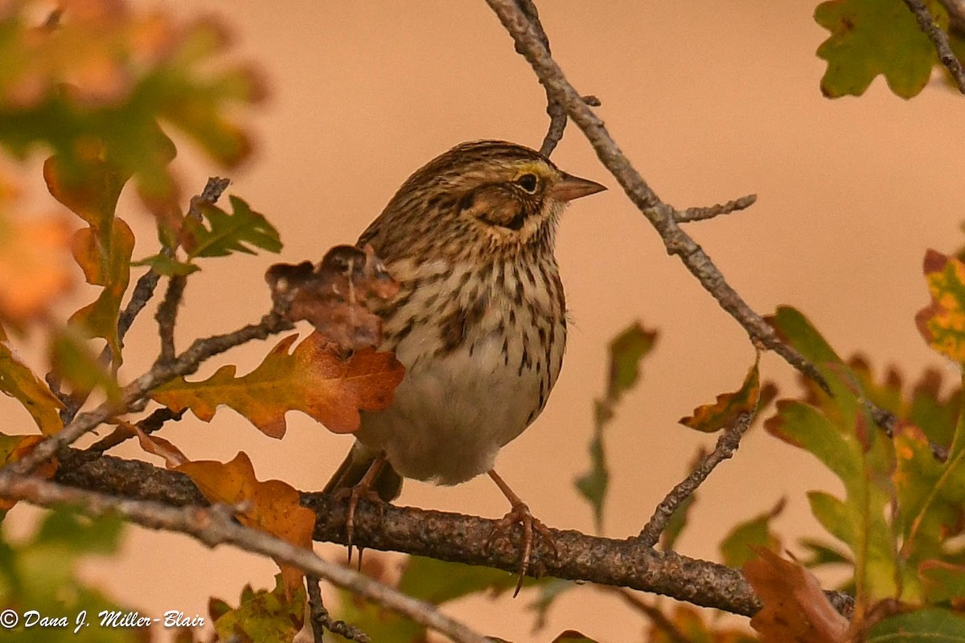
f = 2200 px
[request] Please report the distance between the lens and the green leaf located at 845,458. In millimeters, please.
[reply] Looks like 474 millimeters.
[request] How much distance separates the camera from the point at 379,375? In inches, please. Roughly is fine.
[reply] That's 21 inches.
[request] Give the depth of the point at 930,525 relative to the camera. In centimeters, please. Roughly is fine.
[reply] 50 centimeters.
